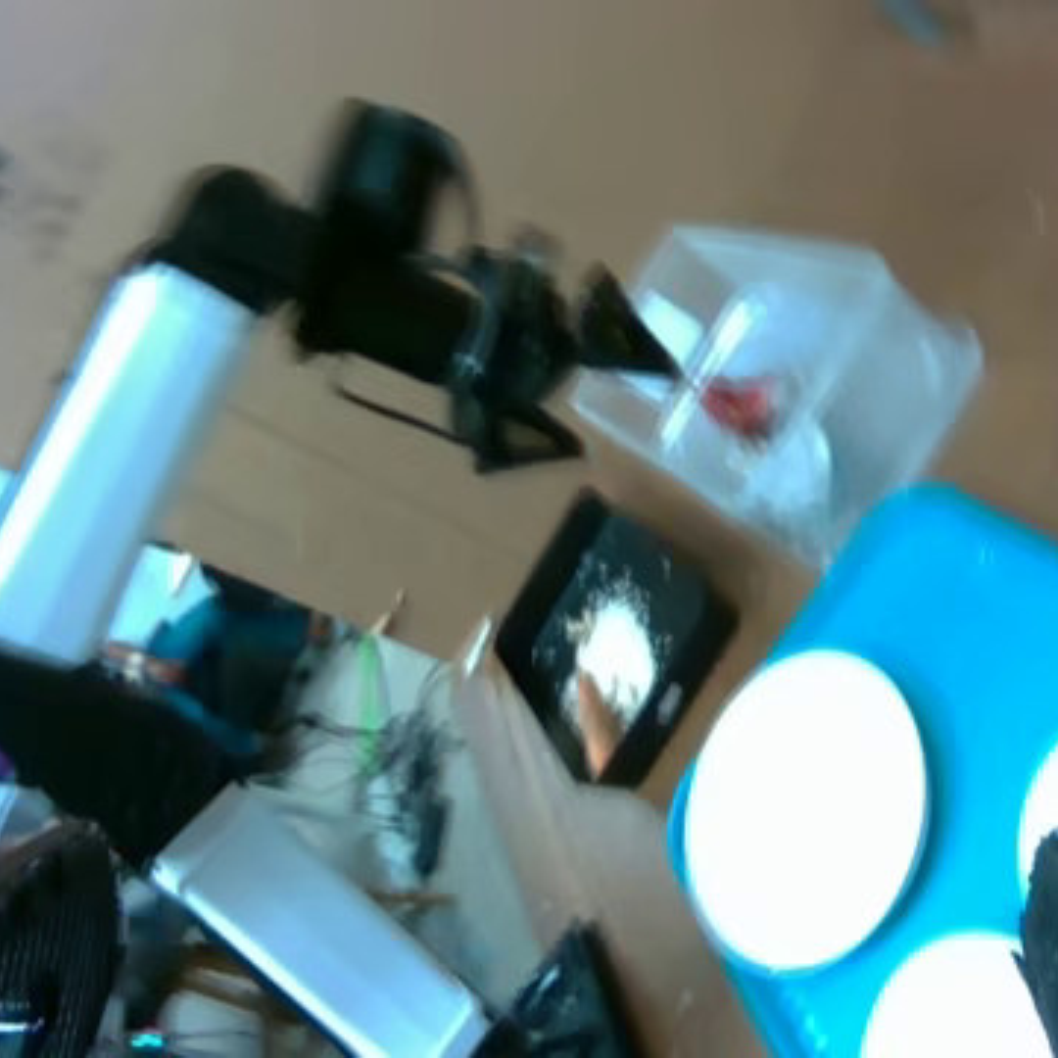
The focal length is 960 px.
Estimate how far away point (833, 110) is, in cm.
93.5
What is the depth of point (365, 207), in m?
0.490
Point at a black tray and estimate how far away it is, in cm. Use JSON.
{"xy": [601, 548], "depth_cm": 90.3}
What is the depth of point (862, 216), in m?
0.814
